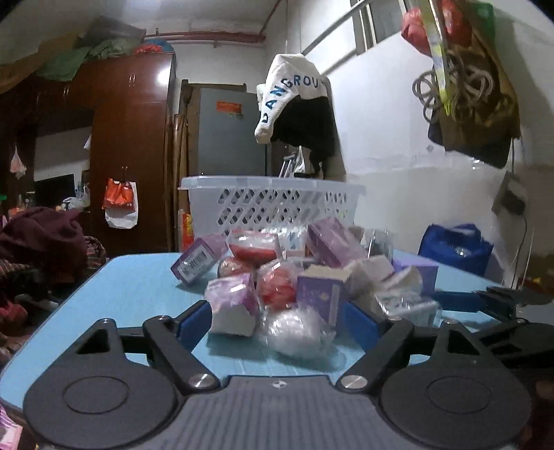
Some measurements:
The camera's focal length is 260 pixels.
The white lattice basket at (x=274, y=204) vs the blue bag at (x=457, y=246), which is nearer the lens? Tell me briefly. Going with the white lattice basket.
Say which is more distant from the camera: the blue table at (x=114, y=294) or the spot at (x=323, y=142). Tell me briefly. The spot at (x=323, y=142) is further.
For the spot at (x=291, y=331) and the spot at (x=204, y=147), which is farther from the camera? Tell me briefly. The spot at (x=204, y=147), by depth.
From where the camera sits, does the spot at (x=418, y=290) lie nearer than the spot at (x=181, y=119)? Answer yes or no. Yes
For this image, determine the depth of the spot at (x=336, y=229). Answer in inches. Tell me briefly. Roughly 10.7 in from the viewpoint.
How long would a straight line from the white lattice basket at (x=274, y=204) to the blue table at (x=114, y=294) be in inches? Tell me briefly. It comes to 9.3 in.
